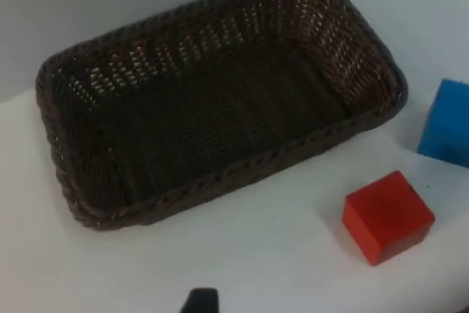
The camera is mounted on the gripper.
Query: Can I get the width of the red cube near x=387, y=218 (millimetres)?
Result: 63 mm
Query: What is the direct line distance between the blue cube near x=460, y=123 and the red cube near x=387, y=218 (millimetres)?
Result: 106 mm
